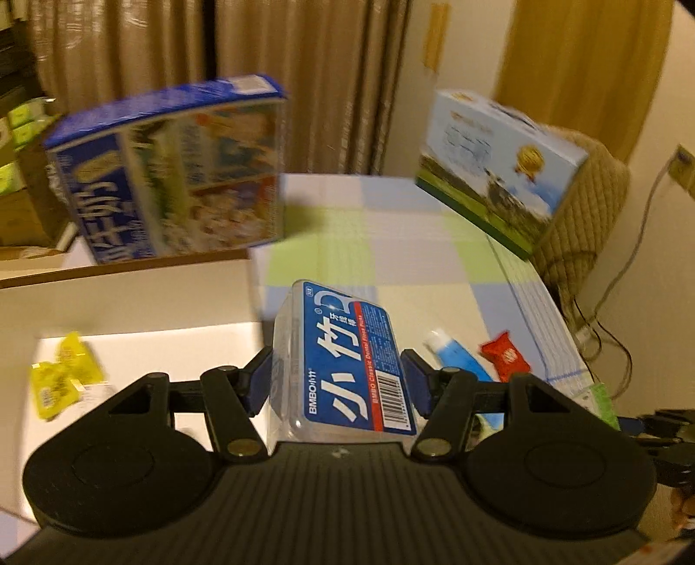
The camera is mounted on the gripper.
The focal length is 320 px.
How far do you reckon the open cardboard box seen at (130,304) is from pixel (517,161), in centimetres? A rough figure will do.
In the real scene, the open cardboard box seen at (130,304) and pixel (517,161) are separated by 57 centimeters, point to point.
How far do you reckon the blue label seen at (342,360) is from pixel (232,61), in centimetres? A rough figure will do.
In the real scene, the blue label seen at (342,360) and pixel (232,61) are separated by 144 centimeters, point to point.
How far do you reckon pixel (138,238) is from pixel (322,180), in centimetres? A rough figure will do.
In the real scene, pixel (138,238) and pixel (322,180) are separated by 37 centimeters, point to point.
How far do you reckon pixel (517,122) is from pixel (103,250), in centimetres? A rough figure will do.
In the real scene, pixel (517,122) and pixel (103,250) are separated by 65 centimeters, point to point.
which is nearer, the open cardboard box seen at (130,304) or the blue label seen at (342,360)
In this photo, of the open cardboard box seen at (130,304) and the blue label seen at (342,360), the one closer to the camera is the blue label.
what is distance of pixel (103,250) to the camera
Answer in centimetres. A rough figure will do.
Pixel (103,250) appears at a camera distance of 34 centimeters.
Please tell me the depth of pixel (517,161) as seen from the camera. Answer in centimetres. A rough figure will do.
Pixel (517,161) lies at roughly 44 centimeters from the camera.
